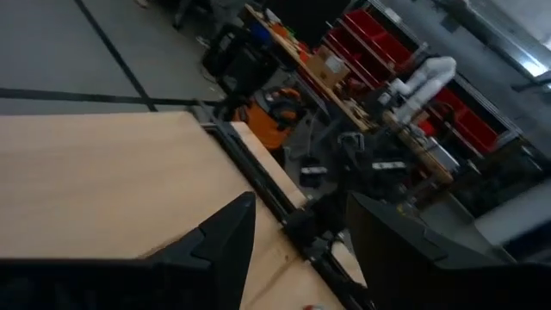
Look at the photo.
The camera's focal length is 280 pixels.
Query: Depth check: which is nearer the camera, the spot at pixel column 303, row 241 or the spot at pixel column 486, row 155? Reply in plain English.
Result: The spot at pixel column 303, row 241 is in front.
Query: What's the distance from my viewpoint to the spot at pixel column 35, row 105? Reply in plain English.
Result: The camera is 1.43 metres from the spot at pixel column 35, row 105.
Query: Is the spot at pixel column 312, row 151 nearer to the point the photo was taken from than the spot at pixel column 3, row 139? (yes/no)
Result: no
Query: What's the range from the camera to the spot at pixel column 194, row 48? Reply in plain English.
Result: It's 3.27 metres away.
Query: How far back from the lens is the spot at pixel column 480, row 242? Reply in plain English.
Result: Roughly 4.56 metres from the viewpoint.
Query: Straight-line distance, the spot at pixel column 3, row 139 to the spot at pixel column 480, row 242? Reply in plain English.
Result: Somewhere around 5.80 metres.
Query: need distance the spot at pixel column 194, row 48 to the spot at pixel column 312, row 151
Reply in plain English.
Result: About 1.86 metres, straight-line.
